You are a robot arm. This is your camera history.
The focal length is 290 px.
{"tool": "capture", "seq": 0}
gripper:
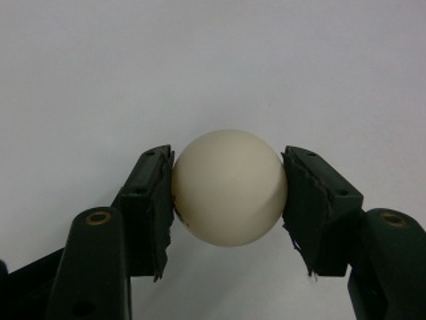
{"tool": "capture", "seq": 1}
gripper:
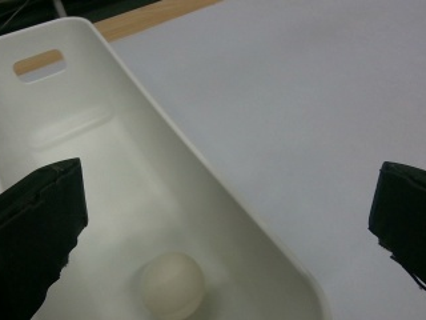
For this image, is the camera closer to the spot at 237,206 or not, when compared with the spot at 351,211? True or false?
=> true
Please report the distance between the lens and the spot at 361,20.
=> around 16.2 inches
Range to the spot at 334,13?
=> around 16.6 inches
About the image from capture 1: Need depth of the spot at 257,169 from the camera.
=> around 10.3 inches
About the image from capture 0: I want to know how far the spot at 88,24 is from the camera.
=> around 8.4 inches
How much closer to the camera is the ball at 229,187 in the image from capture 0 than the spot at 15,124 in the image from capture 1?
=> 7.0 inches
